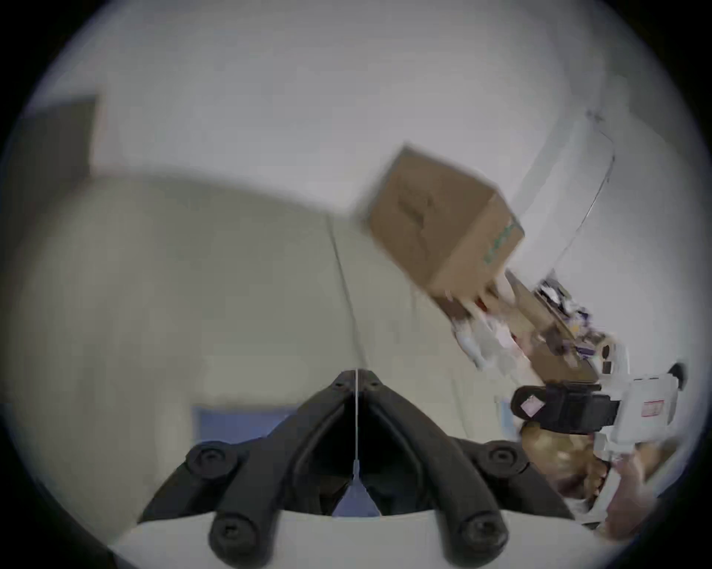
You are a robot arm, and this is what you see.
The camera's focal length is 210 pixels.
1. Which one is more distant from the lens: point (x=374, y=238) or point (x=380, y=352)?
Point (x=374, y=238).
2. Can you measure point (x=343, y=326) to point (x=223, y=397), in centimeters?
33.1cm.
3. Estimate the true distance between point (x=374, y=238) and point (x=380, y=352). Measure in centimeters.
80.4cm.
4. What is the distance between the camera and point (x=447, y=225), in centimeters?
79.6cm.
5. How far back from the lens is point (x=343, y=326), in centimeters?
52.8cm.
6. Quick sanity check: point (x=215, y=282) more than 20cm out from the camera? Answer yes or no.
Yes.
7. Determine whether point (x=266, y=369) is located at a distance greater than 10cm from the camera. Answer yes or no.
Yes.
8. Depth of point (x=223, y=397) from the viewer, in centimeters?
25.4cm.
